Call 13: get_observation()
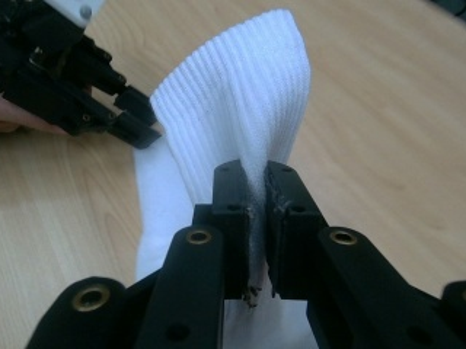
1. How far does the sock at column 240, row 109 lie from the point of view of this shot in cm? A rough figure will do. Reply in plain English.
Maybe 10 cm.
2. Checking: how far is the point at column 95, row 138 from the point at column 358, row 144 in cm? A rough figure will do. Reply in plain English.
roughly 25 cm
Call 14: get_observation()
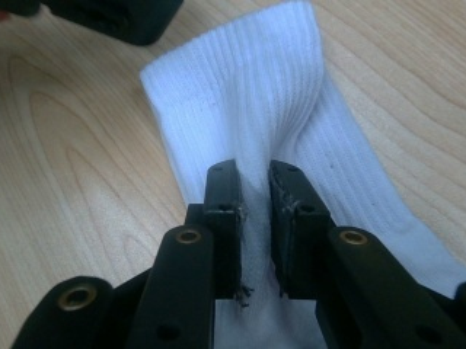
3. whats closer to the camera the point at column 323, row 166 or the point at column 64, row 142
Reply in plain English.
The point at column 323, row 166 is nearer.
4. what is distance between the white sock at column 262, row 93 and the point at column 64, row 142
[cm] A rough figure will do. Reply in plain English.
Best guess: 9 cm.
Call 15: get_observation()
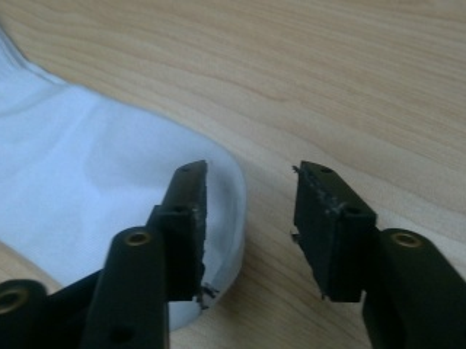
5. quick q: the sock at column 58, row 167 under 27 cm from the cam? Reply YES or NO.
YES
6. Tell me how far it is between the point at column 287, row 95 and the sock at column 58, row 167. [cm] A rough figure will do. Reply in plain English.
Best guess: 12 cm.
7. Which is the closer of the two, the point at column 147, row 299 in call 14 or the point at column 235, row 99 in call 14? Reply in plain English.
It looks like the point at column 147, row 299 in call 14 is nearer.
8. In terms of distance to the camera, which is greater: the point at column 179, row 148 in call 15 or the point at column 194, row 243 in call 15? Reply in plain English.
The point at column 179, row 148 in call 15 is farther.
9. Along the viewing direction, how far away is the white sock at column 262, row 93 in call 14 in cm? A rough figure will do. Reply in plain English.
About 10 cm from the camera.
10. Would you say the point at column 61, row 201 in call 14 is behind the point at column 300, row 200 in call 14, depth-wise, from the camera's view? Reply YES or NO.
YES
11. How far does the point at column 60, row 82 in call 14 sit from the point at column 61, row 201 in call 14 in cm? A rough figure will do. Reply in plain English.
Around 6 cm, point to point.
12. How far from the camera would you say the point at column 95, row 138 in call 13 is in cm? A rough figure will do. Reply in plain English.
29 cm or so.
